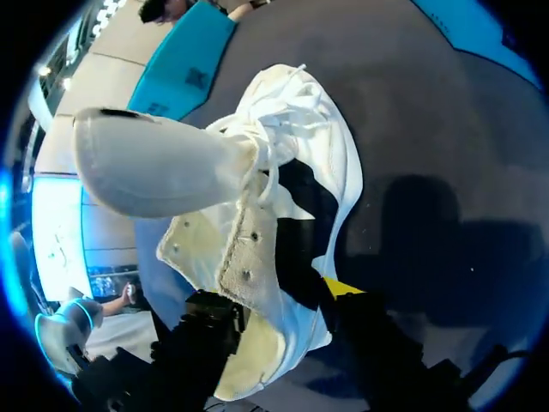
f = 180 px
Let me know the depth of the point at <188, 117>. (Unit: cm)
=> 31.5 cm
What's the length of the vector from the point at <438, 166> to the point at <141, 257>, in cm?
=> 84.8 cm
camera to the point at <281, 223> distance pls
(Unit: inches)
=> 3.6 in
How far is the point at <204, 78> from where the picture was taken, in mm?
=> 255 mm
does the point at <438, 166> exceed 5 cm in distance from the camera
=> yes
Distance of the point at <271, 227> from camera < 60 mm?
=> no
